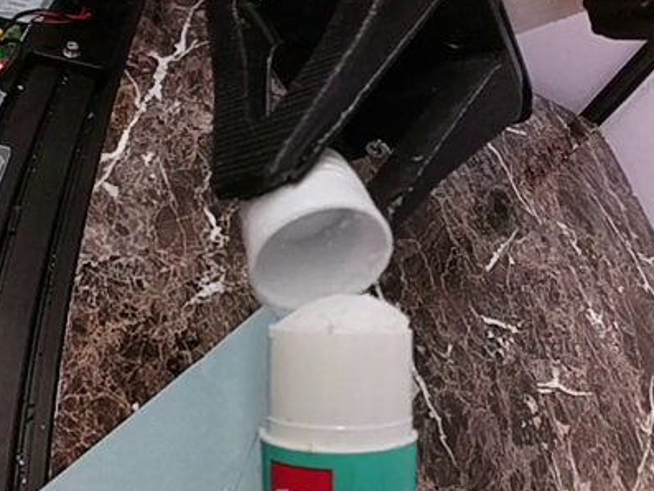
Which has more distance from the camera: the spot at x=415, y=190 or the spot at x=214, y=460? spot at x=214, y=460
Quick one: the spot at x=475, y=271 nearer the lens than the spot at x=381, y=0? Return a boolean. False
The spot at x=381, y=17 — depth? Use centimetres. No need to be exact. 10
I need to know: is the spot at x=470, y=346 over 30 cm from the camera? Return a boolean. True
Give me the depth of the spot at x=37, y=363. Use centimetres. No need to be exact. 26
